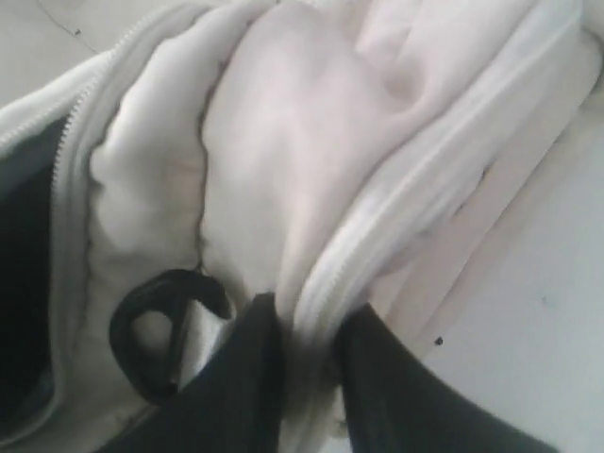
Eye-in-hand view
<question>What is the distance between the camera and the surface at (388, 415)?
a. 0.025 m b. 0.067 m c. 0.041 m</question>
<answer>b.</answer>
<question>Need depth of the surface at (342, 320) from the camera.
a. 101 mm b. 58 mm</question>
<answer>a.</answer>
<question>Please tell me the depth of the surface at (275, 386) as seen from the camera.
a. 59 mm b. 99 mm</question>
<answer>b.</answer>
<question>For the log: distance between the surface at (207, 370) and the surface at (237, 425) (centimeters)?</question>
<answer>1.9 cm</answer>
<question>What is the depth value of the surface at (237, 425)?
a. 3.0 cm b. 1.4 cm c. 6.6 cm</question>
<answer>c.</answer>
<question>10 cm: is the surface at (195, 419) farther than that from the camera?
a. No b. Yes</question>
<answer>a.</answer>
